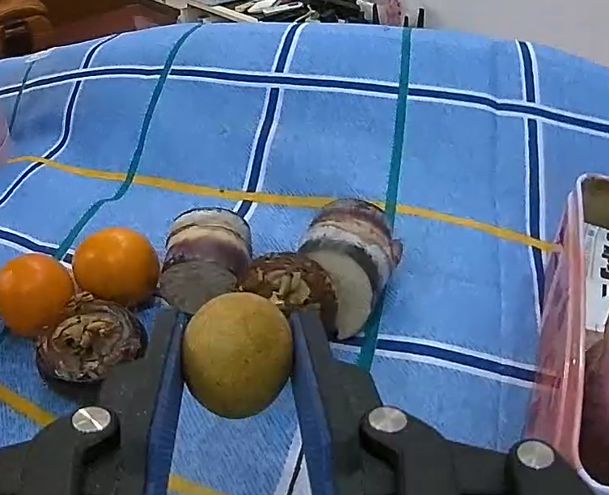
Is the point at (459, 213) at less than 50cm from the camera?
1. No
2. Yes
2

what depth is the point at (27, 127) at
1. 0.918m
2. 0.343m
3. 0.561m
2

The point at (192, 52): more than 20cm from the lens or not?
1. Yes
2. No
1

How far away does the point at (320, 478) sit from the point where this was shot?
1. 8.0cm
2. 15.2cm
1

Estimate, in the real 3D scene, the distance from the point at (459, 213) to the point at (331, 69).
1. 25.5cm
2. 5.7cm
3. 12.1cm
3

